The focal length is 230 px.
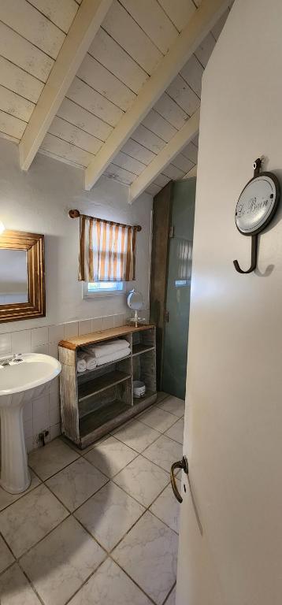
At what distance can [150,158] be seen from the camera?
6.84 ft

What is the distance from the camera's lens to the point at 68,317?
1.95 meters

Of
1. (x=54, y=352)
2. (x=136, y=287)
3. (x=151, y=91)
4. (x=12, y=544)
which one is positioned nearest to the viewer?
(x=12, y=544)

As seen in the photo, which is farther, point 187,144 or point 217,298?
point 187,144

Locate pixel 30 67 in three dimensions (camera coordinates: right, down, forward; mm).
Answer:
(-579, -1230, 1202)

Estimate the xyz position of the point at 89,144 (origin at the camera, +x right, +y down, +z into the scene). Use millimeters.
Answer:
(-391, -1196, 1740)

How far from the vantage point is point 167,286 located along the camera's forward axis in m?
2.63

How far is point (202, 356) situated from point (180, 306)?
1.92 metres

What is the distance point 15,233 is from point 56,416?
1.49m

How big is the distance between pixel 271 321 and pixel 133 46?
1719 mm

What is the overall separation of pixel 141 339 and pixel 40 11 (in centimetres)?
247

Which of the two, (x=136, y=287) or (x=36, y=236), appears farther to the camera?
(x=136, y=287)

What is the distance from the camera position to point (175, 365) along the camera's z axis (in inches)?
104

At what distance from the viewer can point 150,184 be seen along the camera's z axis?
94.3 inches

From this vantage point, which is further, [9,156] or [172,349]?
[172,349]

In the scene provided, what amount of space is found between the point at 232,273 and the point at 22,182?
5.53 feet

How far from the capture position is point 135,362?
2.70 meters

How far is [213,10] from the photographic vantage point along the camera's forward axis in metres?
1.17

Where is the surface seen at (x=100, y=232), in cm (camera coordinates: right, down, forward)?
(-37, -63, 209)

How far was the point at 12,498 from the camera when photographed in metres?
1.45

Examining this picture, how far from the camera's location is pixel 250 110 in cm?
42

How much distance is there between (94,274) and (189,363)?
1508 mm

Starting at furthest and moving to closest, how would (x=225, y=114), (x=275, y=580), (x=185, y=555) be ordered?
1. (x=185, y=555)
2. (x=225, y=114)
3. (x=275, y=580)
